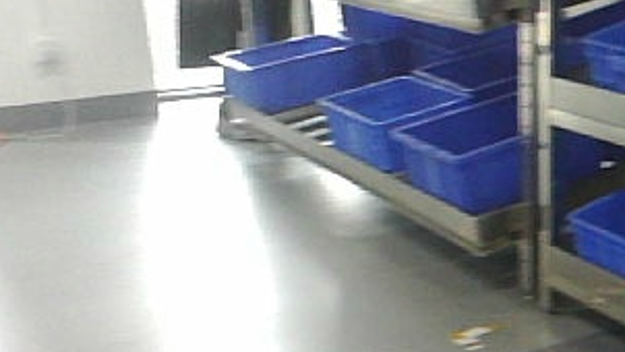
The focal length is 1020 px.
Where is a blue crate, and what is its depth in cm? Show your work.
Position in the image: (375, 104)
Endpoints: (336, 142), (467, 99)
Apparent size = √((467 − 336)² + (142 − 99)²) = 138 px
Actual size ≈ 41.0 cm
Distance = focal length × actual size ÷ apparent size = 1020 × 41.0 ÷ 138 = 303.0 cm
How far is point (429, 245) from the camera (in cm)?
299.3
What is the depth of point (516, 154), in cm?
250.1
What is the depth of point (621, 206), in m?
2.323
